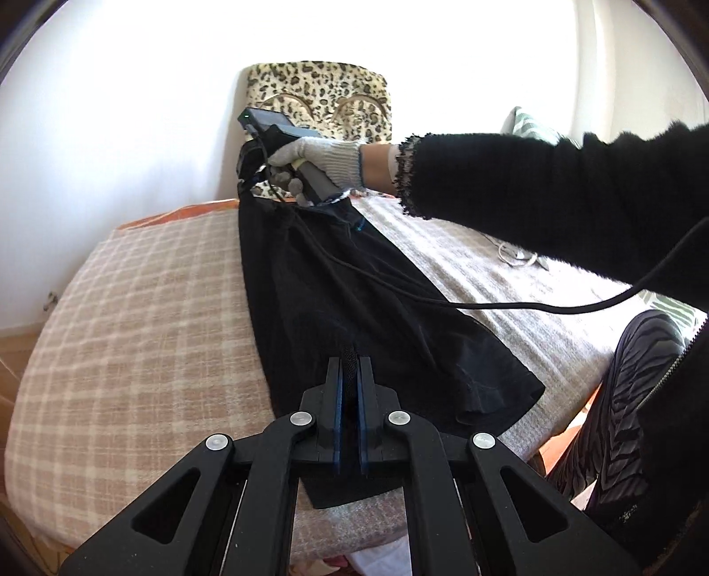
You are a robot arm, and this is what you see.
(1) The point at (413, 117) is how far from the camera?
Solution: 24.9 inches
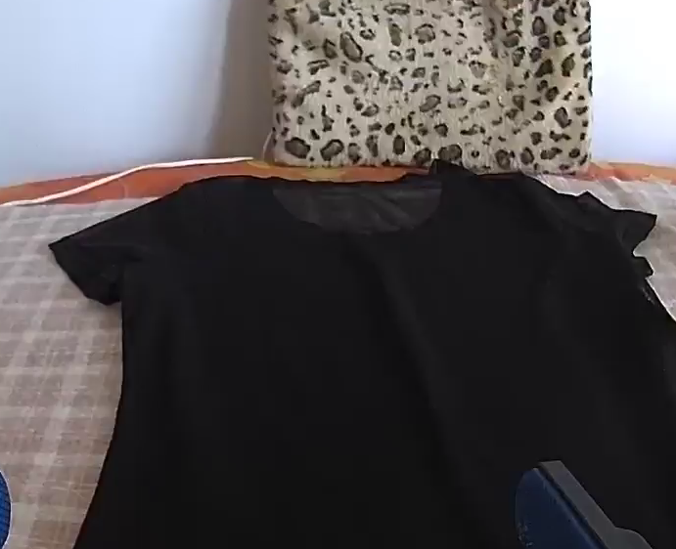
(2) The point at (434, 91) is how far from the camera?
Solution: 24.7 inches
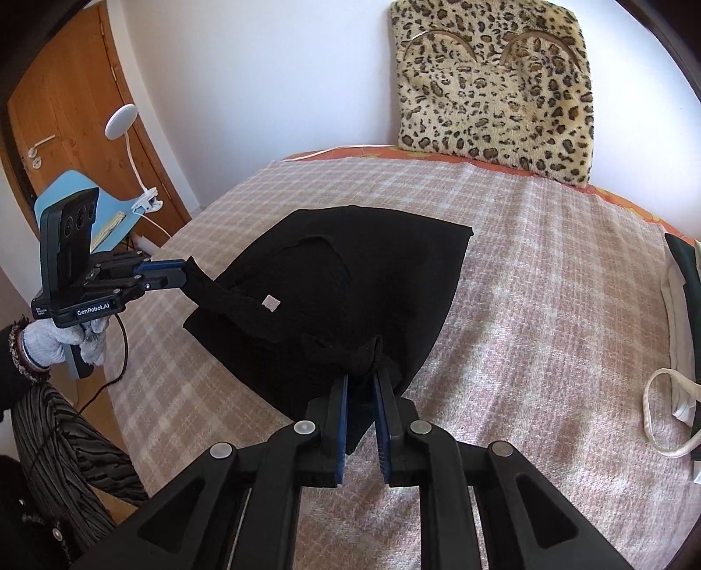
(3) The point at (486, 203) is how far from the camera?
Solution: 11.3 inches
